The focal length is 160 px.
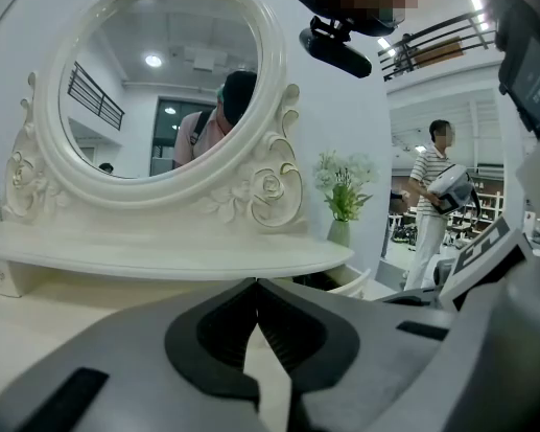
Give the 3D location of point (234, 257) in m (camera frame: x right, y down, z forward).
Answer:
(-0.046, 0.055, 0.200)

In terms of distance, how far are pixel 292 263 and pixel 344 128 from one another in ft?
1.446

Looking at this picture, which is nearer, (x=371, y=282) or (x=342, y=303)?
(x=342, y=303)

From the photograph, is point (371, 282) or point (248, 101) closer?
point (248, 101)

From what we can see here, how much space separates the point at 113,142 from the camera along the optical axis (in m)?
0.209

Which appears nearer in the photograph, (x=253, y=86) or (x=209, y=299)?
(x=209, y=299)

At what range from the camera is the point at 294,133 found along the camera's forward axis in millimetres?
338

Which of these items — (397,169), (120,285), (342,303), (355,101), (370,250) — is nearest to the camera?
(342,303)

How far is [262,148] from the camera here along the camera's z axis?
0.900 feet

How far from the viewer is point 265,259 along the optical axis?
20.2 centimetres

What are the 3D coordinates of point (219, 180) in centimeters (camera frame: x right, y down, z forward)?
(-8.6, -6.0, 25.5)

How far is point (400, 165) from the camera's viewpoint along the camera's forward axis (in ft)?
15.721

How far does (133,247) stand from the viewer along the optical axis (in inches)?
7.13

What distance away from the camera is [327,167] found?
0.282 m

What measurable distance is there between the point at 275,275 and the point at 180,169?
20.7 centimetres

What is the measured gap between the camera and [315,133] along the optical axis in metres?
0.369

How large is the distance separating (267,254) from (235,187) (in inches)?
5.17

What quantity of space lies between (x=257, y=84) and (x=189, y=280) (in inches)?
13.62

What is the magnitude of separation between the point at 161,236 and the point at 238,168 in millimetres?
179

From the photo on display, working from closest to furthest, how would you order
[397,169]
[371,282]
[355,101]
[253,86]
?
1. [253,86]
2. [371,282]
3. [355,101]
4. [397,169]

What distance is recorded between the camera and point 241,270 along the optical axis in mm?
169

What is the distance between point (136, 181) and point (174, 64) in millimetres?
272

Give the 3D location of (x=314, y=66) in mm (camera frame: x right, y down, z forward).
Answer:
(141, -427, 336)
